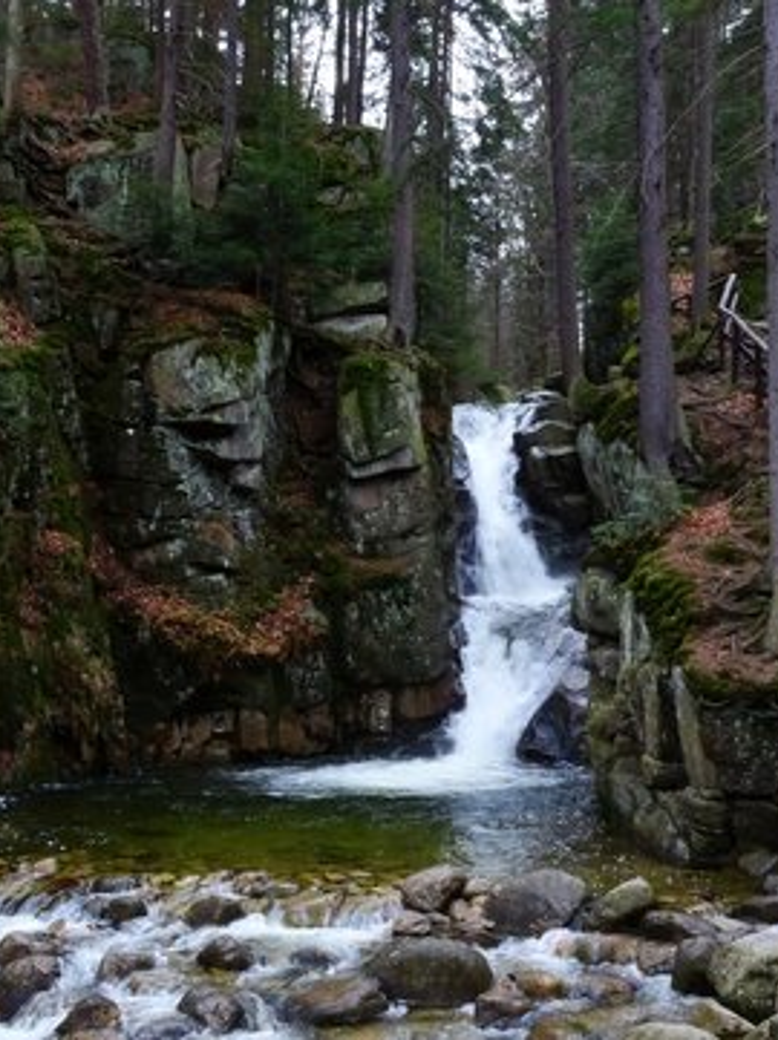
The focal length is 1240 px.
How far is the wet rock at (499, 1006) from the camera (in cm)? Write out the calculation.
Endpoints: (478, 1024), (521, 989)
Actual size ≈ 31.7 cm
Apparent size = sqrt((521 - 478)^2 + (1024 - 989)^2) = 55 px
Distance from the camera = focal length * actual size / apparent size = 1240 * 31.7 / 55 = 714.7 cm
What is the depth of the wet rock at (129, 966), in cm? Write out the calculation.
Endpoints: (97, 967), (155, 961)
Actual size ≈ 36.9 cm
Apparent size = sqrt((155 - 97)^2 + (967 - 961)^2) = 58 px
Distance from the camera = focal length * actual size / apparent size = 1240 * 36.9 / 58 = 788.9 cm
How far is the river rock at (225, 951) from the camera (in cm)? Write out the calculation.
Endpoints: (197, 952), (254, 959)
Actual size ≈ 37.3 cm
Apparent size = sqrt((254 - 197)^2 + (959 - 952)^2) = 57 px
Distance from the camera = focal length * actual size / apparent size = 1240 * 37.3 / 57 = 811.4 cm
